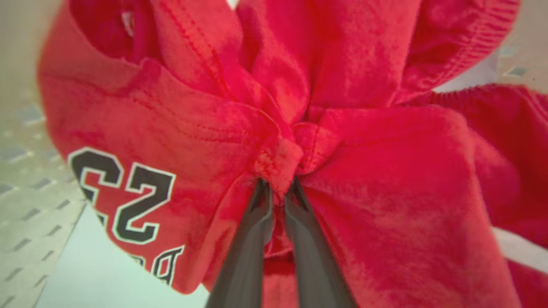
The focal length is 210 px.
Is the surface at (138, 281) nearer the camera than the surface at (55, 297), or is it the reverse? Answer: surface at (55, 297)
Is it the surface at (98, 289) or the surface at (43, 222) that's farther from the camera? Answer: surface at (98, 289)
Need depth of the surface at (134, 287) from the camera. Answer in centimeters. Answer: 11.9
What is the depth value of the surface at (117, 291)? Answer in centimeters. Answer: 11.4
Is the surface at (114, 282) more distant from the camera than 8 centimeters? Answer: Yes
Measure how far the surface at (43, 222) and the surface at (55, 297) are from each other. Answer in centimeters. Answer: 4.0
